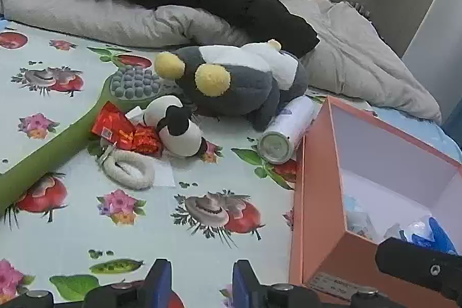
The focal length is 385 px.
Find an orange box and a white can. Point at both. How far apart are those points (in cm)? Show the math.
Orange box: at (327, 227), depth ~ 39.0 cm
White can: at (286, 132), depth ~ 59.6 cm
Difference in the image plane ~ 12.5 cm
Depth difference = 59.6 - 39.0 = 20.6 cm
Total distance = sqrt(difference in the image plane**2 + depth difference**2) = sqrt(12.5**2 + 20.6**2) = 24.1 cm
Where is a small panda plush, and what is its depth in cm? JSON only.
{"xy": [178, 128], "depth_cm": 50.3}
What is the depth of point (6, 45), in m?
0.612
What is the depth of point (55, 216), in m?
0.403
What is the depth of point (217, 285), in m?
0.404
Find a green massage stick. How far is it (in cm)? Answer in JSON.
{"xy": [24, 171], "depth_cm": 40.3}
